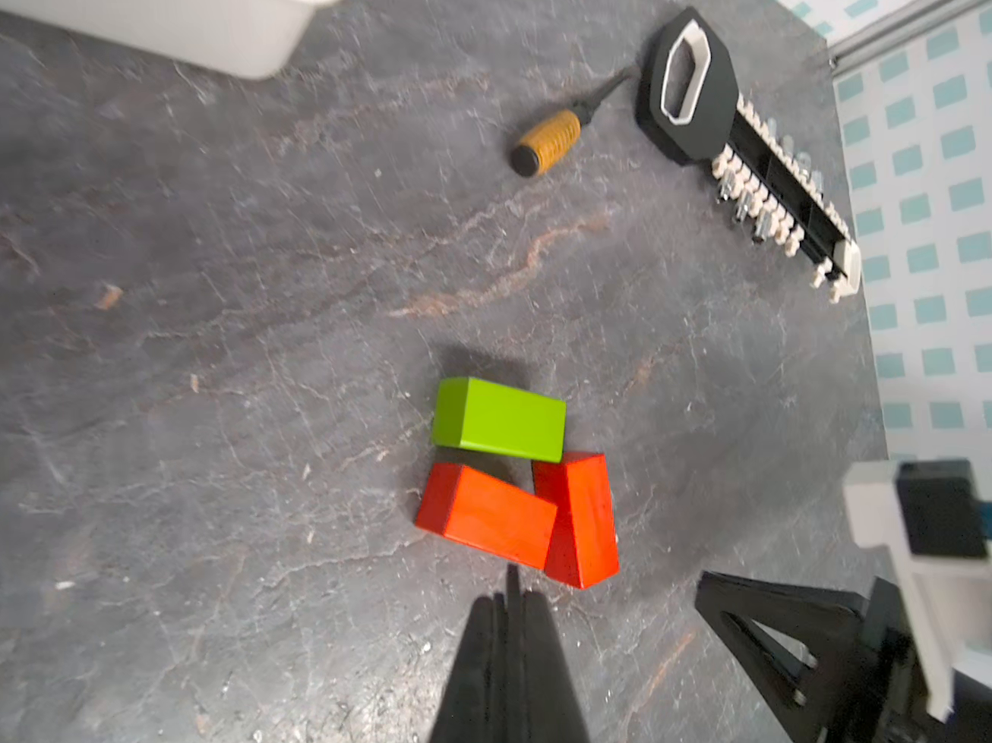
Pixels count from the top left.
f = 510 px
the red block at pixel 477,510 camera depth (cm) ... 22
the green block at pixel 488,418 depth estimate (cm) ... 23
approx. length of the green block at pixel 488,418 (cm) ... 7
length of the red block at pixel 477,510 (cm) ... 6
